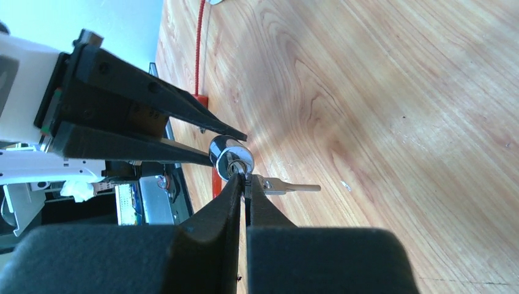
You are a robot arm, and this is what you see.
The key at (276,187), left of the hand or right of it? That's right.
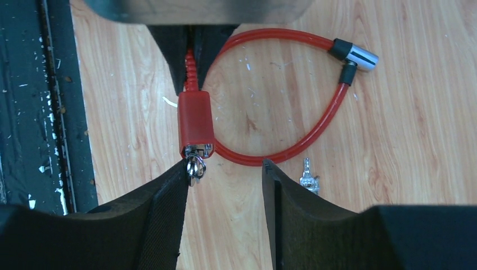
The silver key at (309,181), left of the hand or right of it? That's right.
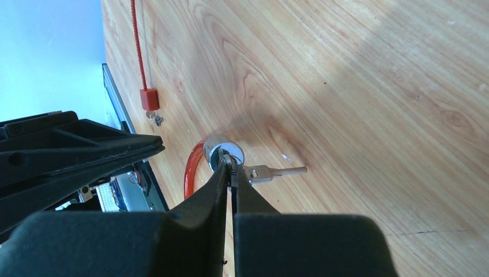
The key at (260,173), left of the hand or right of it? That's right.
